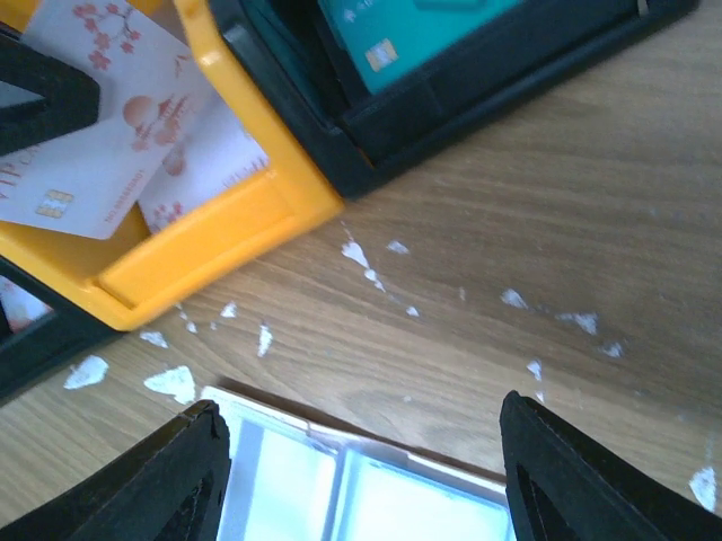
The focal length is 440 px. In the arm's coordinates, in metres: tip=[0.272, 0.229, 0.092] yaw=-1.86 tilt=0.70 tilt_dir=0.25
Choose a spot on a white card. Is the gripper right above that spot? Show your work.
White card: pixel (76, 183)
Spot straight below the gripper: (449, 382)
Error right in the image: about -0.116 m
Error up in the image: about 0.074 m
Image right, in the arm's axes = (cos(yaw), sin(yaw)) = (cos(-1.86), sin(-1.86)) = (-0.285, -0.958)
Image up, in the arm's axes = (-sin(yaw), cos(yaw)) = (0.958, -0.285)
Move = error right * image right + error up * image up = -0.116 * (-0.285, -0.958) + 0.074 * (0.958, -0.285) = (0.104, 0.090) m
New position = tip + move = (0.272, 0.229) + (0.104, 0.090) = (0.376, 0.319) m
Distance to move = sqrt(0.104^2 + 0.090^2) = 0.138 m
Lined up (within 0.02 m)? 0.138 >= 0.02, so no
